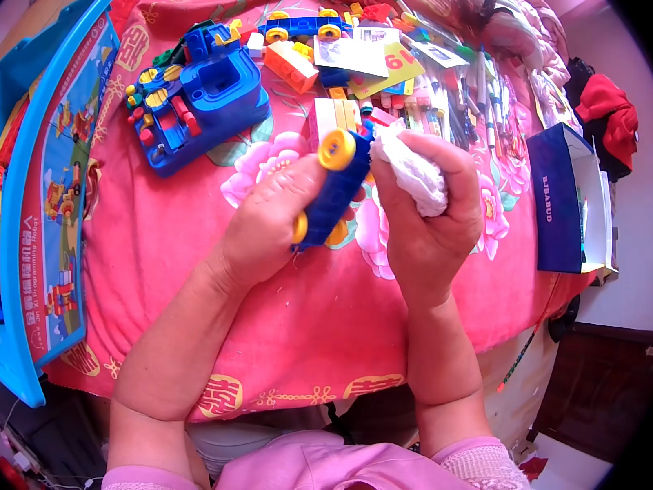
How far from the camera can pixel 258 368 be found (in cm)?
21.4

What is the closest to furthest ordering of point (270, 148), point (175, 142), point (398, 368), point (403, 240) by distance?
point (403, 240)
point (175, 142)
point (270, 148)
point (398, 368)

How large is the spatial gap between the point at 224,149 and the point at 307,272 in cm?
14.5

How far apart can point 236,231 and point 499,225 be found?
338mm

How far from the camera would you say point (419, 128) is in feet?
0.844

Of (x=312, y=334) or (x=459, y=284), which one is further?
(x=459, y=284)

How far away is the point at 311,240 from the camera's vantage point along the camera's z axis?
0.661ft

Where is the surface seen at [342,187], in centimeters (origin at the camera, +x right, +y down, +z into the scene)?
(1.2, -4.1, 17.7)

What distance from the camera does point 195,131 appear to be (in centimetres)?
18.6

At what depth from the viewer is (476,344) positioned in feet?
0.935

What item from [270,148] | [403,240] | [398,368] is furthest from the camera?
[398,368]

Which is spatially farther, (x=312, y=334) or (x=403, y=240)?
(x=312, y=334)

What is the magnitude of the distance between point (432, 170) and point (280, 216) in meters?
0.095

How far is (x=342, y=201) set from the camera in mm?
185

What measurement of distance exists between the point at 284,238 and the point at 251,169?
0.101 meters

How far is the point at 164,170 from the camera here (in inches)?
7.58

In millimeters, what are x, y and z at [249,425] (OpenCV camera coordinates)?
(-145, 366, 389)

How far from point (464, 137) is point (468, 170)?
20.3 centimetres

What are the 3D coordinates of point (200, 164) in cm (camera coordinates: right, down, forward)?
(-12.2, -7.9, 21.4)

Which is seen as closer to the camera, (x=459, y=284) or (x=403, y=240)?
(x=403, y=240)

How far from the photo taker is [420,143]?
12.2 cm

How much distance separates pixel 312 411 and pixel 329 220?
0.675 metres

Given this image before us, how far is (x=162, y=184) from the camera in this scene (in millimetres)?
202
